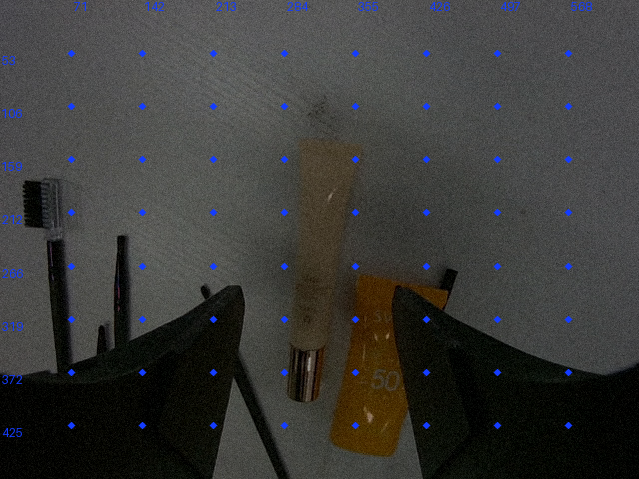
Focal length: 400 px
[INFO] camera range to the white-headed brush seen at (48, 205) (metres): 0.182
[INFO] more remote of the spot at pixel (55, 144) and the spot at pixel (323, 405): spot at pixel (323, 405)
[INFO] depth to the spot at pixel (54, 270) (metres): 0.189
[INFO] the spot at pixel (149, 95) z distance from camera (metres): 0.173
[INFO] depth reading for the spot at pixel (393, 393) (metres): 0.191
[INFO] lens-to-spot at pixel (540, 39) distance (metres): 0.171
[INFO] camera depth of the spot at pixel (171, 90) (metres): 0.173
